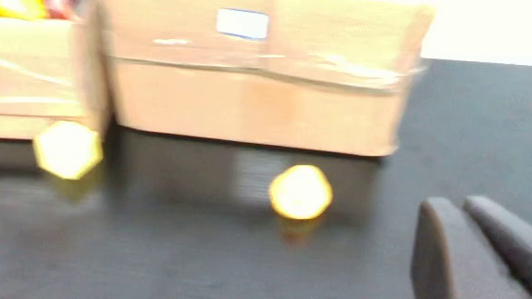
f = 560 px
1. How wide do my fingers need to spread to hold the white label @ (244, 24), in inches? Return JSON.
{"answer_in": 0.9}
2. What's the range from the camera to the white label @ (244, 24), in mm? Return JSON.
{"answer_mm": 474}
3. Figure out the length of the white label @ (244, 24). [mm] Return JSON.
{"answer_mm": 44}
